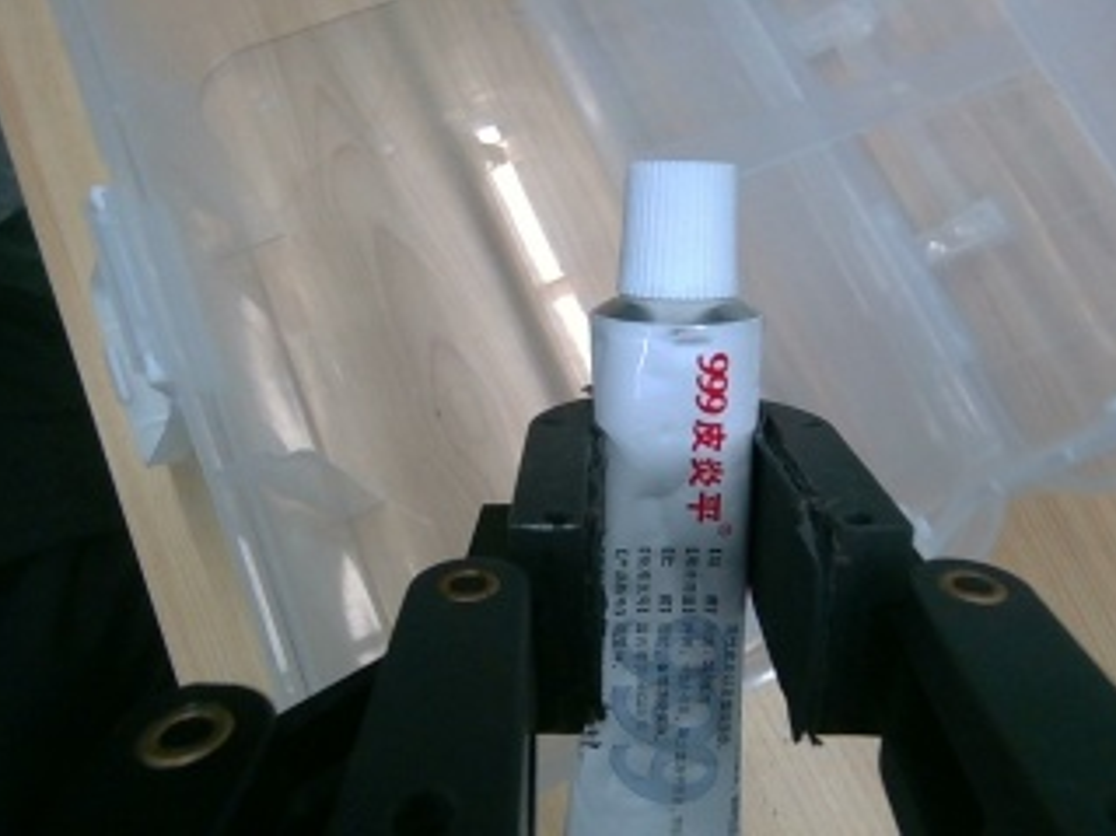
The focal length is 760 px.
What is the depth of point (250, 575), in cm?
27.4
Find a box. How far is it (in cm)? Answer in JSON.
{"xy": [1044, 169], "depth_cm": 33.7}
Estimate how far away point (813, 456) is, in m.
0.088
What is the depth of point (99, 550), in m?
0.285
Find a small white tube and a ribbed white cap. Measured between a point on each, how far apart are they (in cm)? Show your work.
Small white tube: pixel (676, 334), depth: about 8.8 cm
Ribbed white cap: pixel (676, 257), depth: about 9.2 cm
Offset in the image plane: about 1.0 cm
Depth offset = 9.2 - 8.8 = 0.4 cm
Total distance = sqrt(offset in the image plane^2 + depth offset^2) = sqrt(1.0^2 + 0.4^2) = 1.1 cm
